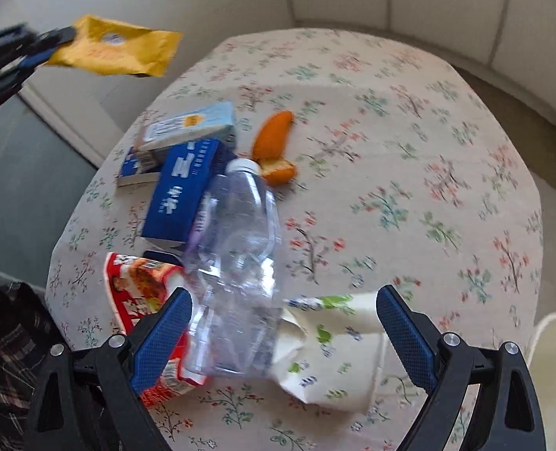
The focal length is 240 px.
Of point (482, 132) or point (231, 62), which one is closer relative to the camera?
point (482, 132)

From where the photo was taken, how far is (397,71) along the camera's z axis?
0.26m

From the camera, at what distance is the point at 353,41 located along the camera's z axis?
0.973 ft

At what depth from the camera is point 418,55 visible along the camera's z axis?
0.27 m

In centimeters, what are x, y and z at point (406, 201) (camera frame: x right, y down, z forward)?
(11.5, -2.2, 19.7)

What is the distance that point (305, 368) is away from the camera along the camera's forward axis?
14.6cm

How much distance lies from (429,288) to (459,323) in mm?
44

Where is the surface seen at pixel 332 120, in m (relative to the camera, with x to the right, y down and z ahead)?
(0.060, -0.117, 0.248)

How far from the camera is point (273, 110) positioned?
27.3cm

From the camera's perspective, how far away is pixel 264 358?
14.2cm

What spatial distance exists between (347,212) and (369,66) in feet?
0.75

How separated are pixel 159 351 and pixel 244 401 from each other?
132 millimetres

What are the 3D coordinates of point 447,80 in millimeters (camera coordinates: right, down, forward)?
(244, -211, 241)

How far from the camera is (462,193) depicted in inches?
7.30

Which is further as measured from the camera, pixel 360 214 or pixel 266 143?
pixel 266 143

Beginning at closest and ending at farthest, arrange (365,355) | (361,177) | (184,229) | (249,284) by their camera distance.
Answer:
(365,355)
(249,284)
(184,229)
(361,177)

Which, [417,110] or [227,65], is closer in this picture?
[417,110]

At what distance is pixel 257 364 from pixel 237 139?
0.756 feet

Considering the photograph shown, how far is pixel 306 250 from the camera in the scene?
201 millimetres

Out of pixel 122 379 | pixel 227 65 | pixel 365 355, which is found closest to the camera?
pixel 122 379

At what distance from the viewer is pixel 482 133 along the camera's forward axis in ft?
0.66

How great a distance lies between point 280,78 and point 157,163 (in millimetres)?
194

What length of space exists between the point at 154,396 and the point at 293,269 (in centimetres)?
16.2
